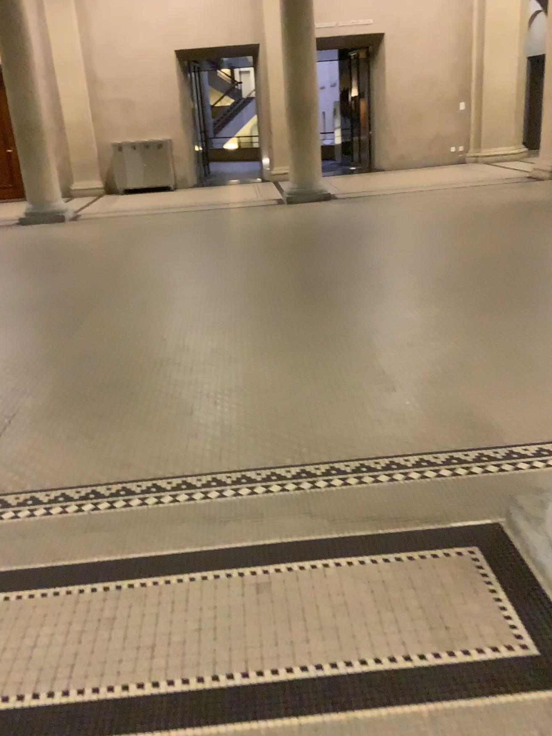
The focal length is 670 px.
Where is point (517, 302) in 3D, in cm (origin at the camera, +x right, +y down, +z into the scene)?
(166, -45, 464)

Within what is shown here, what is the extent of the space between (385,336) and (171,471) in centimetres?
191

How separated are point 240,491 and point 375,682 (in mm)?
1054

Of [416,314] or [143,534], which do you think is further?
[416,314]

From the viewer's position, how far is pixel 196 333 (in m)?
4.56

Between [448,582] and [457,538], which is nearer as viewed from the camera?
[448,582]

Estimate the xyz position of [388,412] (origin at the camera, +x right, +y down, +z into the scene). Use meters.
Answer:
(0.54, 0.21, 3.22)

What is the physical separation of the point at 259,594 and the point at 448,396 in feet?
5.40

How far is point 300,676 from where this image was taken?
5.83 ft

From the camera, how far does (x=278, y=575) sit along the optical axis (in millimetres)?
2159

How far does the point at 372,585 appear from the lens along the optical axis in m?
2.09

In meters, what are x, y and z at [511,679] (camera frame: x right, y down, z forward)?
(0.59, 0.79, 1.72)

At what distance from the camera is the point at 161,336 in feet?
14.9

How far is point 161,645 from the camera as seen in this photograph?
1.91 metres

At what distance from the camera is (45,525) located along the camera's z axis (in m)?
2.53

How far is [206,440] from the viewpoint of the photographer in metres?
3.08

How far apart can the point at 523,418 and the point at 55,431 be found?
2.22 m

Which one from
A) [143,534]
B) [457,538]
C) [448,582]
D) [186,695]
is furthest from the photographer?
[143,534]

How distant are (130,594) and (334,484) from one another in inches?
35.9

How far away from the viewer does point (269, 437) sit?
3070 mm

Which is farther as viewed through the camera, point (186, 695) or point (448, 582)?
point (448, 582)

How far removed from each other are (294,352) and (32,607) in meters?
2.34

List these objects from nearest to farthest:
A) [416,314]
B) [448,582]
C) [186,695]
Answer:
1. [186,695]
2. [448,582]
3. [416,314]
